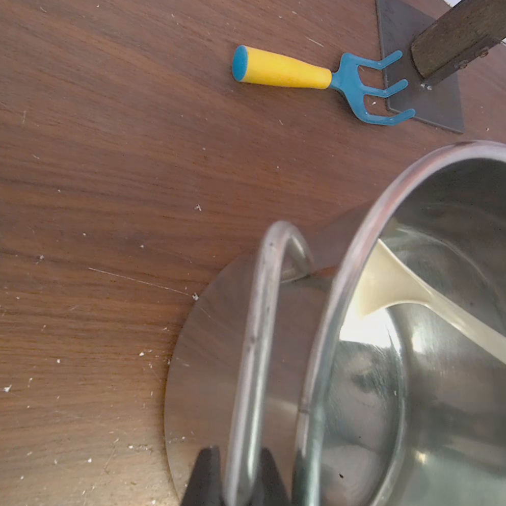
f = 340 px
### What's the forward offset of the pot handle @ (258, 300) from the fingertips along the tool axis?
Estimated 14 millimeters.

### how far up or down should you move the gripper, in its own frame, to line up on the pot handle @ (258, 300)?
Go 36 millimeters up.

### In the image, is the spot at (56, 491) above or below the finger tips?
The spot at (56, 491) appears below the finger tips in the image.

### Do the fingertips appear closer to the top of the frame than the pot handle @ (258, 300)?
No.

